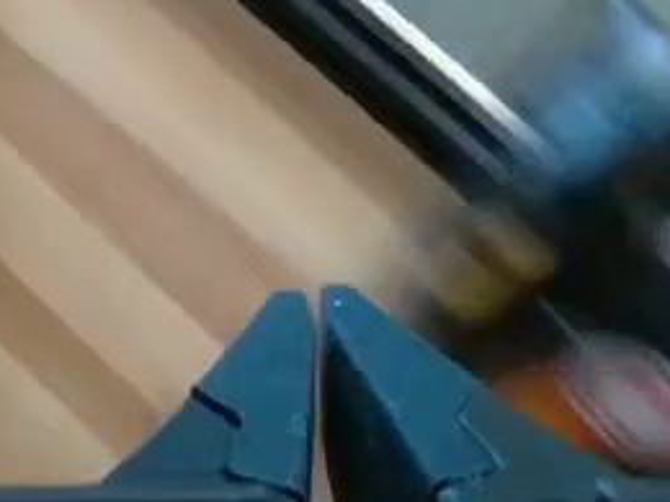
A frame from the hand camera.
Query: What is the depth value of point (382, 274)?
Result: Somewhere near 276 millimeters.
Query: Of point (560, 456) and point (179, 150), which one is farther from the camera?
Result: Point (179, 150) sits farther back.
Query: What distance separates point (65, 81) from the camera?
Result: Estimated at 260 millimeters.
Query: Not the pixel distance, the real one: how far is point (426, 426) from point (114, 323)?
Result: Approximately 186 millimeters.
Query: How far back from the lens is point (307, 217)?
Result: About 273 millimeters from the camera.
